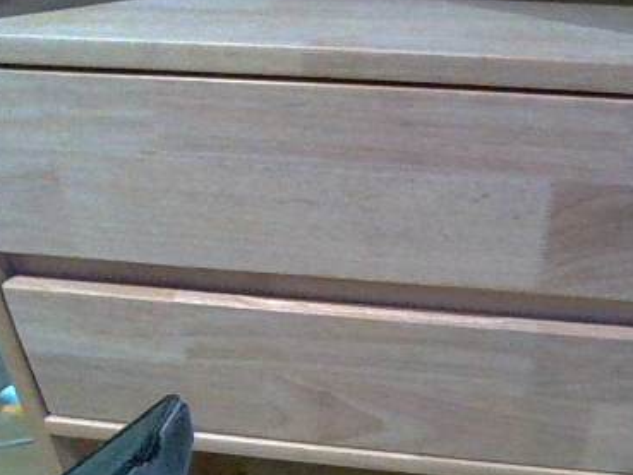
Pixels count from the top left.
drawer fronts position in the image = [400, 191]
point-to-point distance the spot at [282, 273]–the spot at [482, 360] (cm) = 15
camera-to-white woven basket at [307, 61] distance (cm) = Not found.
